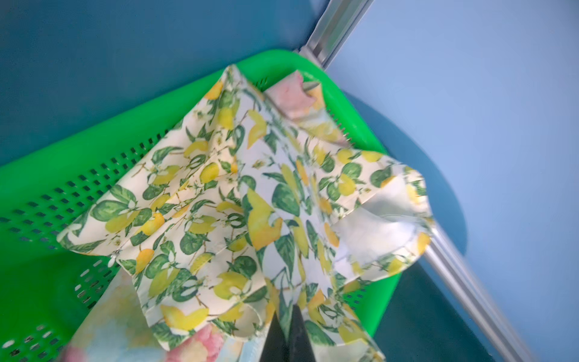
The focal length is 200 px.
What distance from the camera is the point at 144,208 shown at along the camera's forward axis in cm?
17.7

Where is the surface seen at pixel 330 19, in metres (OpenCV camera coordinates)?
(0.049, -0.178, 0.220)

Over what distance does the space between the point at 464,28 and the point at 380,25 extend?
73 millimetres

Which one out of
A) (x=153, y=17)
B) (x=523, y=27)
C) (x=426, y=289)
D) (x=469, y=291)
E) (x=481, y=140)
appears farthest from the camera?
(x=426, y=289)

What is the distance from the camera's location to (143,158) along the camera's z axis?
15.9 centimetres

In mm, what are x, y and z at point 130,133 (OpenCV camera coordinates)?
(-112, -41, 146)

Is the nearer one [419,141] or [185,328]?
[185,328]

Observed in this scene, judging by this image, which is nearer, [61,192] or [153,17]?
[153,17]

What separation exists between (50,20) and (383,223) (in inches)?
10.08

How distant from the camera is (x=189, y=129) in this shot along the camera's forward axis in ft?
0.533

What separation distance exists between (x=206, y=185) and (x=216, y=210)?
0.096ft

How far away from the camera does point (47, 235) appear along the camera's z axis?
153mm

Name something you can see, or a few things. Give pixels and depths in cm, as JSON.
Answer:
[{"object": "aluminium frame rail", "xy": [454, 266], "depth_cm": 28.5}, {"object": "green perforated plastic basket", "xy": [63, 176], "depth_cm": 13.1}]

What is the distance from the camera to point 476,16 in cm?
16.7

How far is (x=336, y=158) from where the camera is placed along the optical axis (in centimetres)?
22.3

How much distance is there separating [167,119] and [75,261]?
151 mm

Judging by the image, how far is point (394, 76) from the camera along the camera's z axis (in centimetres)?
23.0

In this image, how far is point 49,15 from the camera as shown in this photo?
0.086 metres
